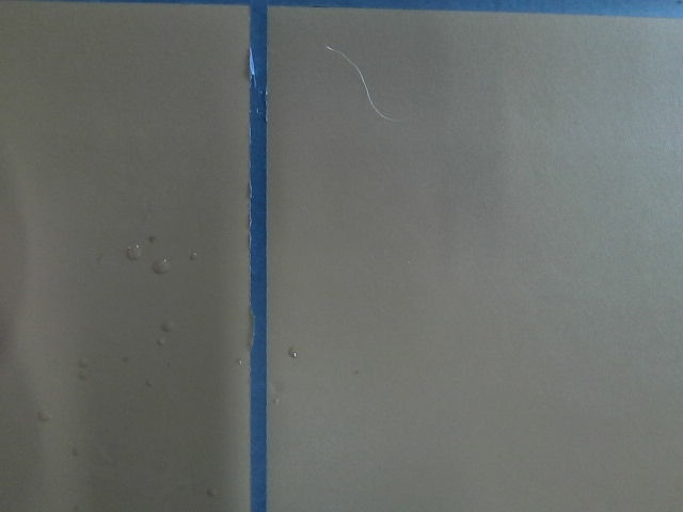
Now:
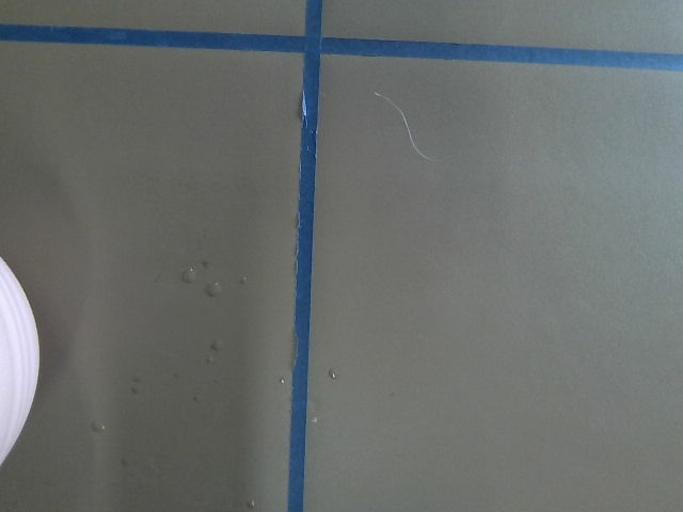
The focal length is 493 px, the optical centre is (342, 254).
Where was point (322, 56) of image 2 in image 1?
[270, 7]
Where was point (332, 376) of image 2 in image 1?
[292, 355]
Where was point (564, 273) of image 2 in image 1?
[535, 239]
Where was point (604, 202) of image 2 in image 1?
[577, 161]
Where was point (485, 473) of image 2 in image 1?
[457, 450]
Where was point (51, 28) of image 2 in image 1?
out of view
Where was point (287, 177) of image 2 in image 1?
[236, 143]
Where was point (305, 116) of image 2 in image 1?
[253, 76]
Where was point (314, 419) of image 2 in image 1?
[275, 401]
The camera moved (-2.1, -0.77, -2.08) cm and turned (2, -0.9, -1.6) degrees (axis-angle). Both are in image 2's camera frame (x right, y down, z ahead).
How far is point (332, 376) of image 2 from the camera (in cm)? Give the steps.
In image 1: (292, 355)
Lens distortion: small
With the camera's turn undone = (292, 355) rotated by (-2, 0.9, 1.6) degrees = (296, 372)
Disparity in x = 296 - 332 = -36 px
Pixels from centre = 296 - 342 = -46 px
Depth = (focal length * move right - pixels from centre * move ahead) / disparity = (493 * (-2.1) - (-46) * (-2.08)) / (-36) = (-1035.3 - 95.68) / (-36) = -1130.98 / (-36) = 31.4 cm
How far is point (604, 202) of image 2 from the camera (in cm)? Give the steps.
In image 1: (577, 161)
Lens distortion: small
With the camera's turn undone = (577, 161) rotated by (-2, 0.9, 1.6) degrees = (587, 185)
Disparity in x = 587 - 604 = -17 px
Pixels from centre = 587 - 342 = 245 px
Depth = (focal length * move right - pixels from centre * move ahead) / disparity = (493 * (-2.1) - 245 * (-2.08)) / (-17) = (-1035.3 - (-509.6)) / (-17) = -525.7 / (-17) = 30.9 cm
